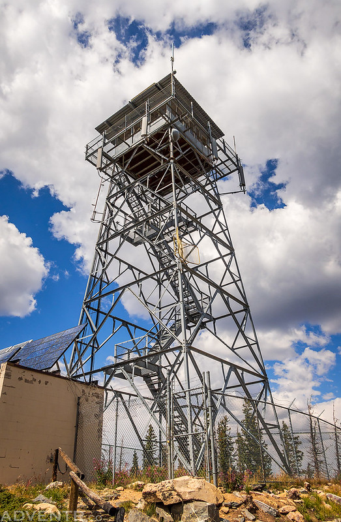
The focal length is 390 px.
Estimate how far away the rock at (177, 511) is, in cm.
766.4
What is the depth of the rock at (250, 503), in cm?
869.1
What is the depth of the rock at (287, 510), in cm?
875.8
